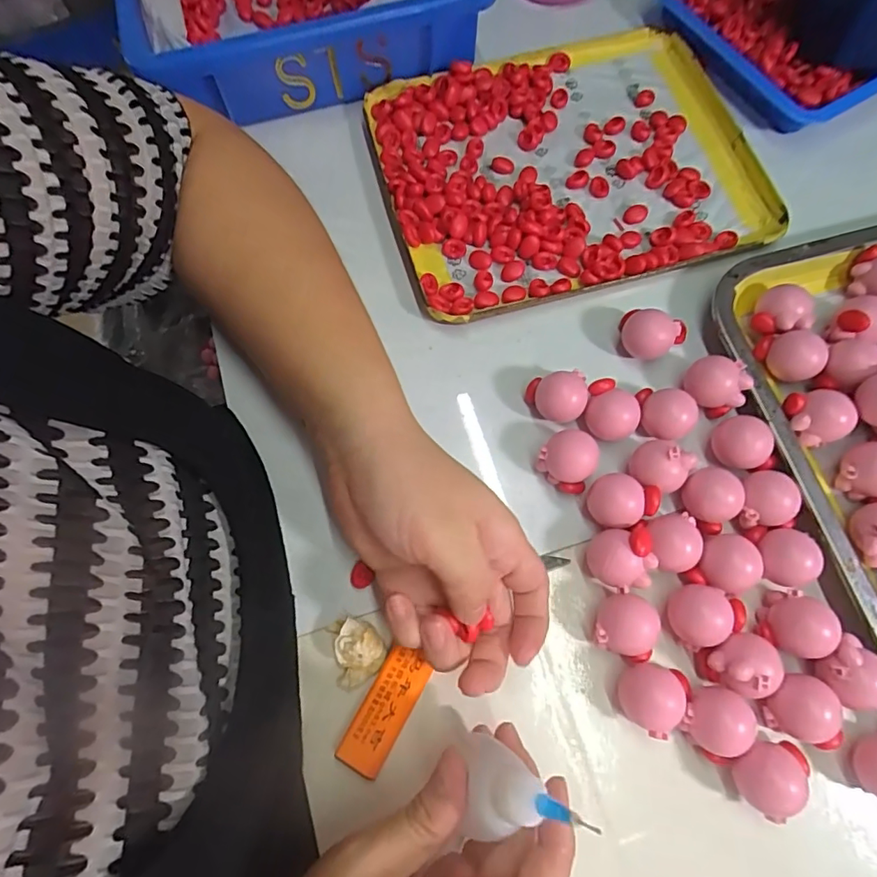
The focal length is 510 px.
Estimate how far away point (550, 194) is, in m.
0.343
